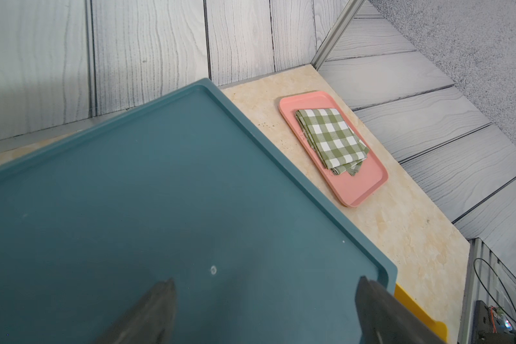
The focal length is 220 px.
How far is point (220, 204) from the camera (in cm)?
13.8
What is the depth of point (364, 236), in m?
0.161
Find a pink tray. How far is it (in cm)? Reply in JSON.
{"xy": [353, 189], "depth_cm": 51.2}
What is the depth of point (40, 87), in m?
0.274
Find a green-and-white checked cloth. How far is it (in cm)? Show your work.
Position in the image: (342, 150)
Opposite edges: (308, 109), (358, 170)
Size in the image = sqrt((358 - 308)**2 + (170 - 109)**2) = 79 px
Physical size ~ 19.1 cm
Distance = focal length * physical size / size in the image = 220 * 19.1 / 79 = 53.2 cm
